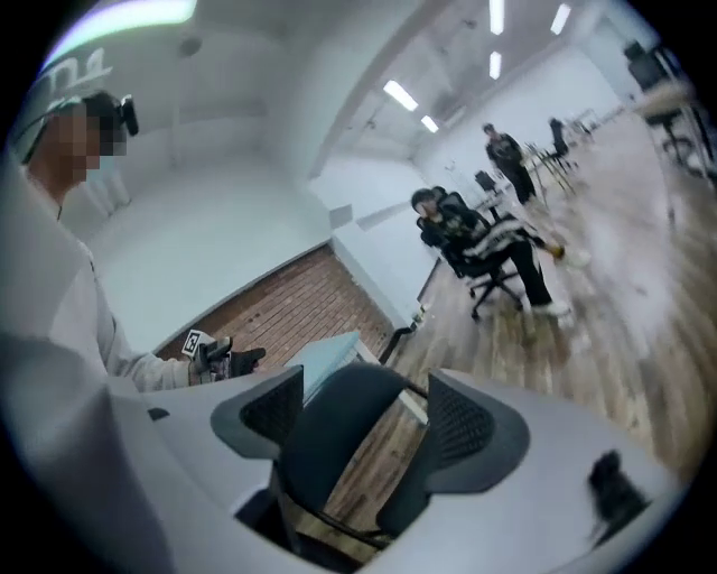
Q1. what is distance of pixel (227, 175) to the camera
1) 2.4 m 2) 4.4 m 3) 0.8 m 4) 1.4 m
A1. 4

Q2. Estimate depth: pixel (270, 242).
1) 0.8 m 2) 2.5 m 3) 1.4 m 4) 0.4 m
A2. 3

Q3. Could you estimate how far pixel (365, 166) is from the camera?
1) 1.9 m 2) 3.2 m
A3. 2

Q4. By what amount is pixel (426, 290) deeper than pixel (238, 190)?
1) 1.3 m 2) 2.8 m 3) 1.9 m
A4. 1

